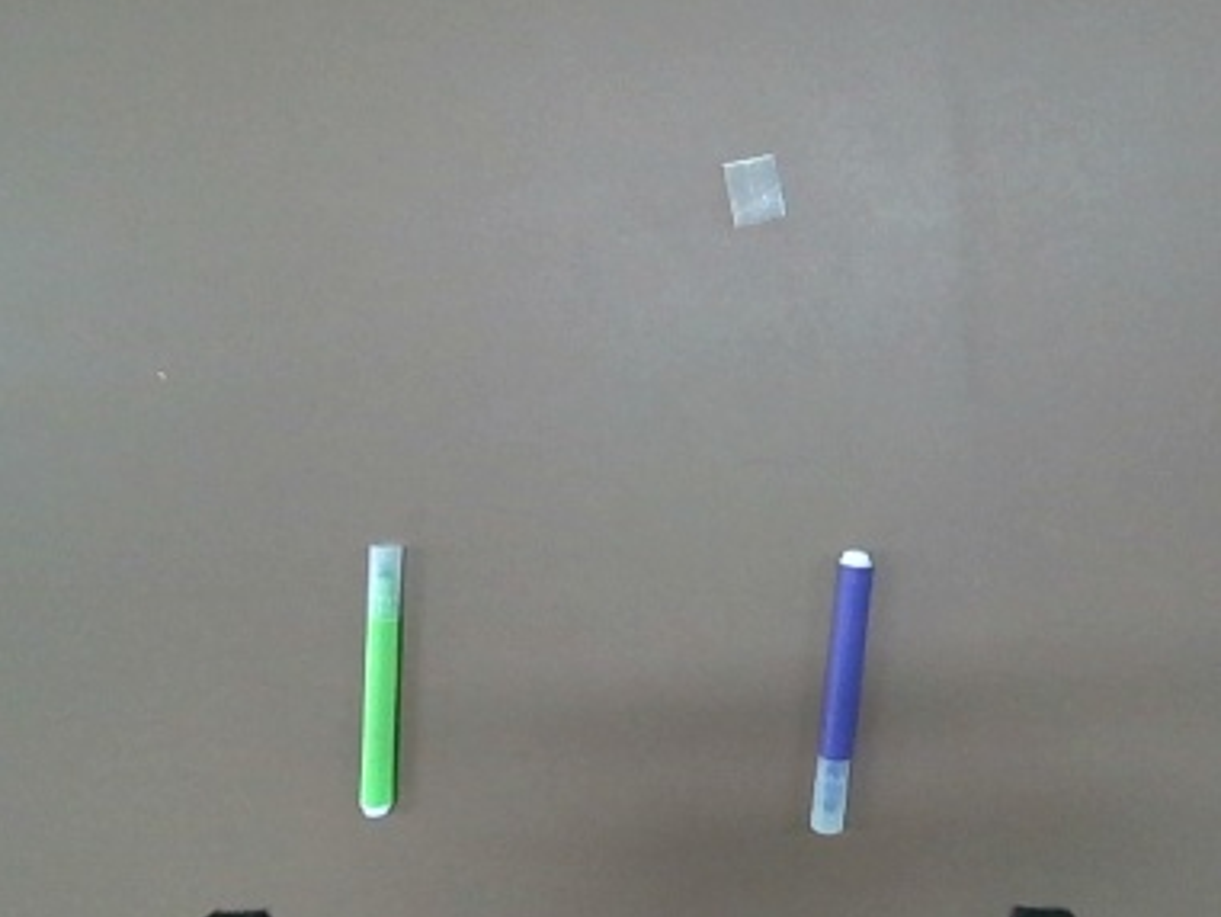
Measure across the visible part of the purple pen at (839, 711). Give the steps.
Physical size ≈ 13.3 cm
Endpoints: (827, 833), (856, 552)
Size in pixels = √((856 − 827)² + (833 − 552)²) = 282 px
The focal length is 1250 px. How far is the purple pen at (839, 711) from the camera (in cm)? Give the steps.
Depth = focal length × physical size ÷ size in pixels = 1250 × 13.3 ÷ 282 = 59.0 cm
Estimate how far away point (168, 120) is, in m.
0.600
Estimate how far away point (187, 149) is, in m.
0.600
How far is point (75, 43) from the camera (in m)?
0.603
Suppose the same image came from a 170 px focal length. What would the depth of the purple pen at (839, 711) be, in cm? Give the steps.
Depth = focal length × physical size ÷ size in pixels = 170 × 13.3 ÷ 282 = 8.0 cm
